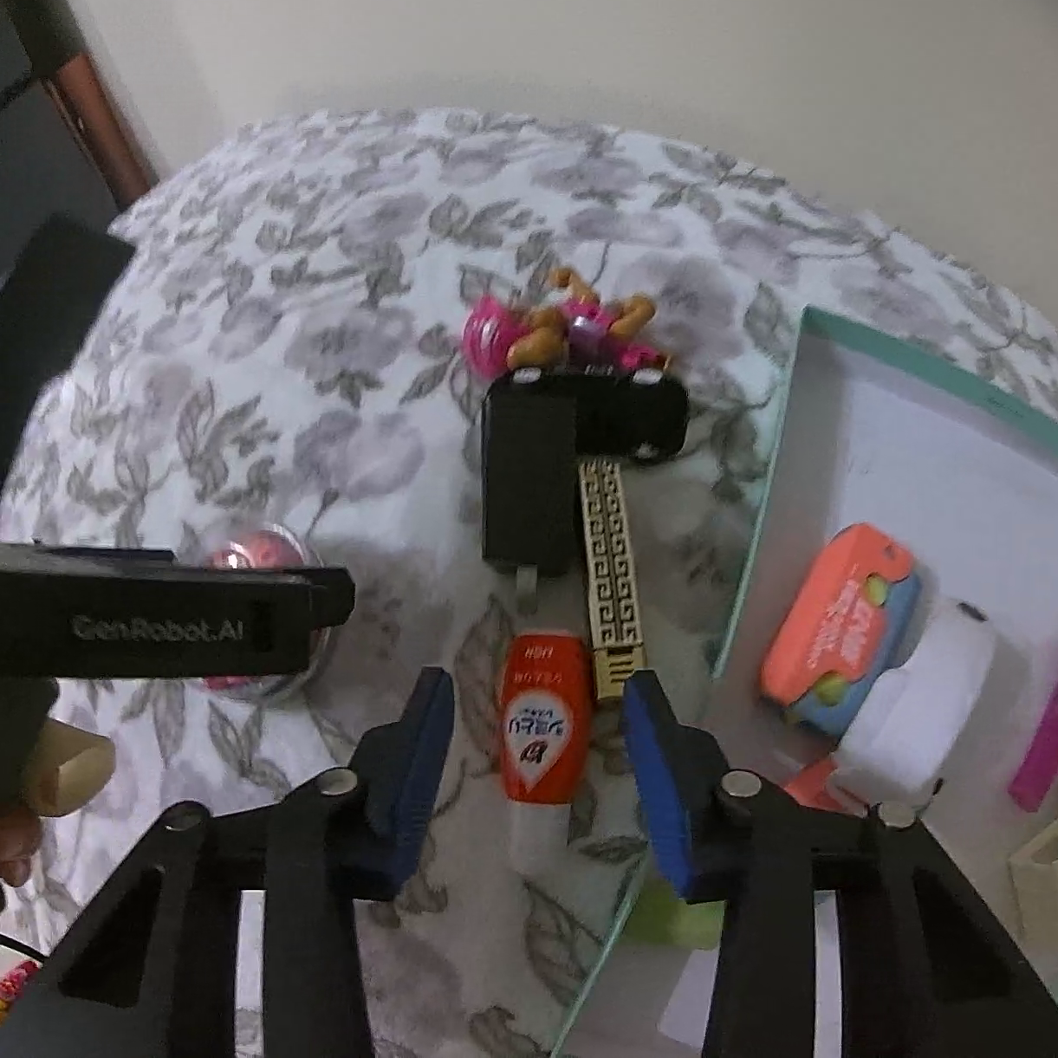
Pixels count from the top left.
<question>Which of the black toy car or the orange tube sits with a smaller gap to the image's upper border?</question>
<answer>the black toy car</answer>
<question>If the image is revealed gradually from the bottom up, which of the orange tube or the black toy car appears first?</question>
<answer>the orange tube</answer>
